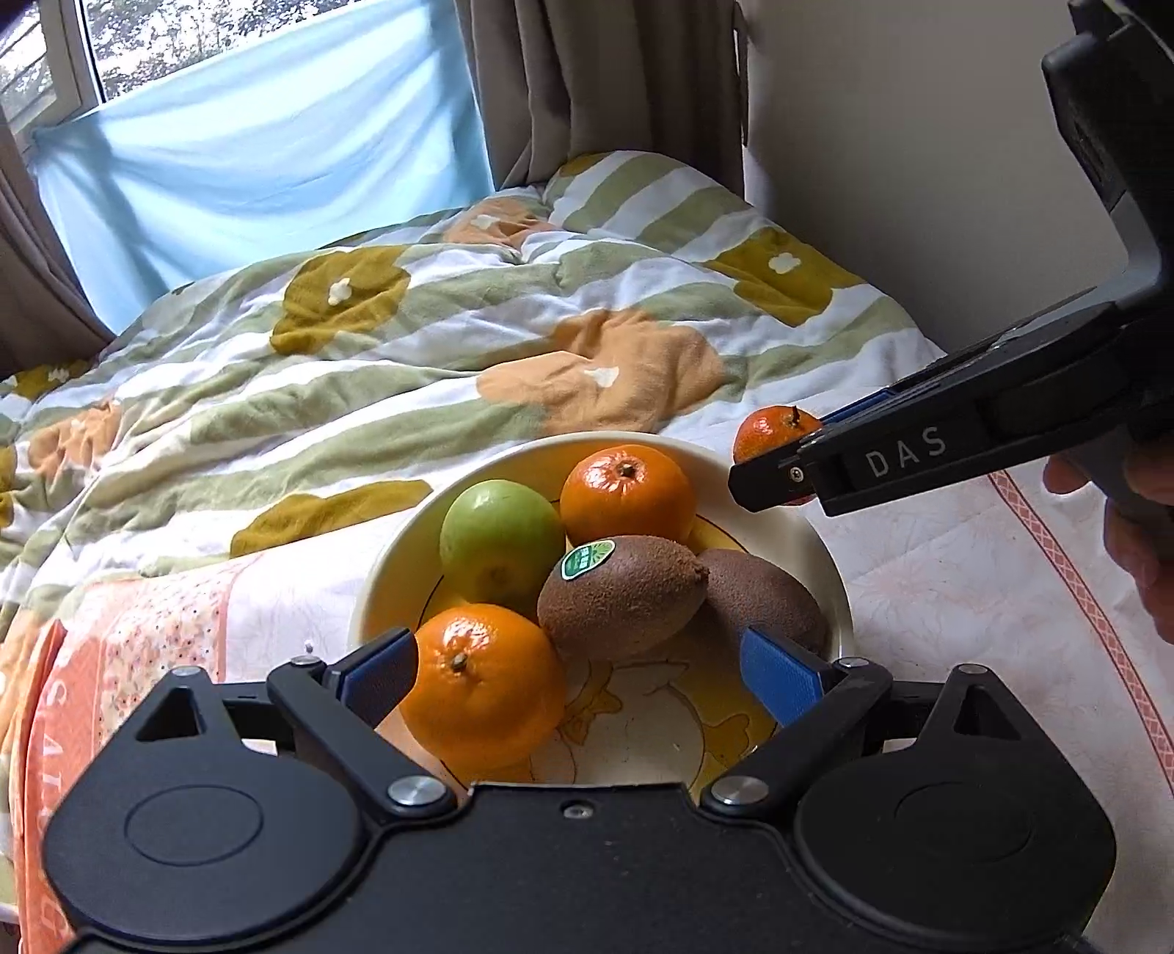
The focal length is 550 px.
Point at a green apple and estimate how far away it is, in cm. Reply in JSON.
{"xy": [503, 538], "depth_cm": 21.4}
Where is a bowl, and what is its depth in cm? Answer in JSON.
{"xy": [670, 713], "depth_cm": 20.5}
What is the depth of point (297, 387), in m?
0.66
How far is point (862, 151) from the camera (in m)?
0.76
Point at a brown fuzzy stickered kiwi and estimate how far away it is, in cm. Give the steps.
Pixel: (613, 597)
Edge pixels: (538, 619), (707, 572)
Size in the image = √((707 - 538)² + (619 - 572)²) = 175 px
Real size ≈ 6.2 cm
Depth = focal length × real size / size in the image = 550 × 6.2 / 175 = 19.5 cm
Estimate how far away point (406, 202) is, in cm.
117.1
